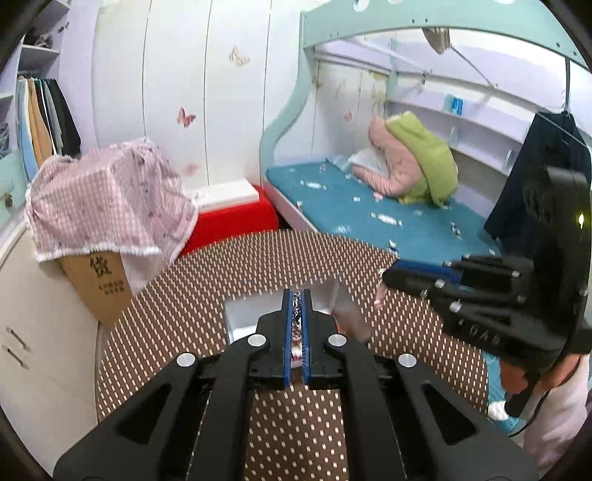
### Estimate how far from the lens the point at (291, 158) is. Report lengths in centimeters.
I'd estimate 162.1 cm.

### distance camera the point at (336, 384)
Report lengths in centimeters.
Approximately 6.5 cm.

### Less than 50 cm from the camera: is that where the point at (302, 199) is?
No

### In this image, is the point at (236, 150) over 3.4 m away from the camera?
No

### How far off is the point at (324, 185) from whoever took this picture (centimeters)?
I'd estimate 138.0 cm.

